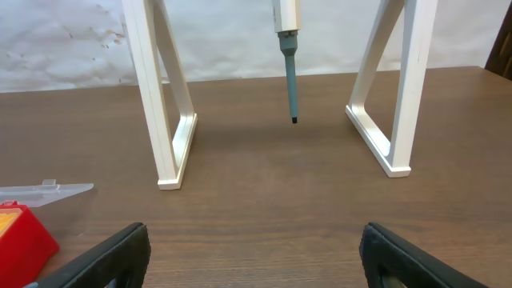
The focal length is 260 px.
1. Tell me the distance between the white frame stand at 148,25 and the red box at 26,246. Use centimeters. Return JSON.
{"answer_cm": 23.0}
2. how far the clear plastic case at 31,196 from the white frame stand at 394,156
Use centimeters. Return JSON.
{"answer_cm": 44.2}
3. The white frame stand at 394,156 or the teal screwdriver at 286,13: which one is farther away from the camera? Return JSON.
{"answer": "white frame stand"}
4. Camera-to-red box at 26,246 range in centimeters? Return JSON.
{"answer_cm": 23.1}
